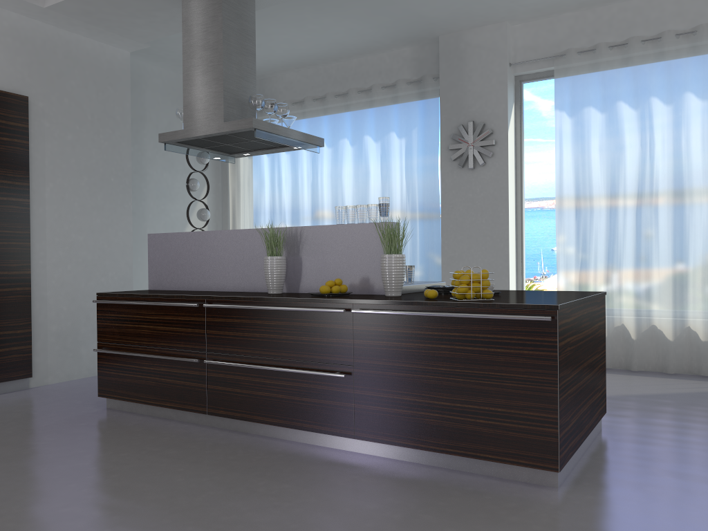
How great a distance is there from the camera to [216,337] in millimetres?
3868

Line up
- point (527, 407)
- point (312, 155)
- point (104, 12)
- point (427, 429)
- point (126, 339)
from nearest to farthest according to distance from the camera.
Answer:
point (527, 407) < point (427, 429) < point (126, 339) < point (104, 12) < point (312, 155)

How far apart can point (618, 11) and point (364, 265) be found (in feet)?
13.1

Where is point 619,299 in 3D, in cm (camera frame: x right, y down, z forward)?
(252, 33, 583)

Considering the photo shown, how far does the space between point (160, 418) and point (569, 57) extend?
495 centimetres

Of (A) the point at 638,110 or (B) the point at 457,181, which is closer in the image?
(A) the point at 638,110

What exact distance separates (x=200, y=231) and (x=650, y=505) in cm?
337

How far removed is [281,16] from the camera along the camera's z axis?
240 inches

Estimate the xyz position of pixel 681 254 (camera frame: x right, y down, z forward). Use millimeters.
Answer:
(2956, -97, 5536)

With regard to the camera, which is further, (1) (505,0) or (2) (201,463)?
(1) (505,0)

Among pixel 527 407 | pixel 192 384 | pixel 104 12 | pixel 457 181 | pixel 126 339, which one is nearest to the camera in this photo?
pixel 527 407

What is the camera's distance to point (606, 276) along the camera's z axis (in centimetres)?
583

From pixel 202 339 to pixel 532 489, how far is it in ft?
7.13

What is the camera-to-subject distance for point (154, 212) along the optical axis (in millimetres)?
7530

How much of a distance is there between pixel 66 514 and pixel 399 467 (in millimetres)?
1554

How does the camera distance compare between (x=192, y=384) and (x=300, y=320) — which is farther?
(x=192, y=384)

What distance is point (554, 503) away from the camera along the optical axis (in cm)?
266

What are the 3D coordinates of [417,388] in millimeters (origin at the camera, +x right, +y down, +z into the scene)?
(328, 632, 3141)

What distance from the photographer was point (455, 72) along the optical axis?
656 cm

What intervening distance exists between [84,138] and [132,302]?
2342mm

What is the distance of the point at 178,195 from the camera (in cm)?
787

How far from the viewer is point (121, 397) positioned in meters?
4.35

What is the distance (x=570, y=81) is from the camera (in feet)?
19.6
